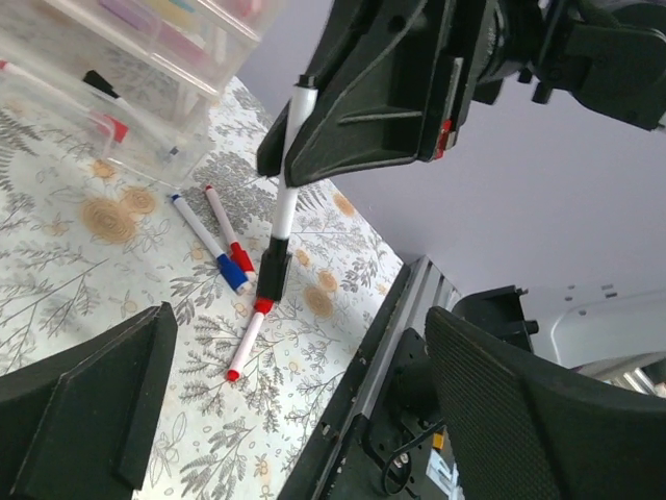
> Is the surface at [505, 167] set back farther from the camera than the surface at [215, 242]? Format: JSON
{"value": true}
> What's the depth to the surface at [357, 403] (centimeters)? Format: JSON
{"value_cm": 42.6}
> Relative to the camera, is the surface at [109, 423] nearer than the surface at [305, 271]? Format: JSON
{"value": true}
> Estimate the distance that separates the surface at [505, 167] and the surface at [81, 385]. (Unit: centimeters) Format: JSON
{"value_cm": 67.4}
> Work out how far the surface at [81, 385] is from the camera's viewpoint. (Unit: centimeters) Format: JSON
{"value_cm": 8.3}
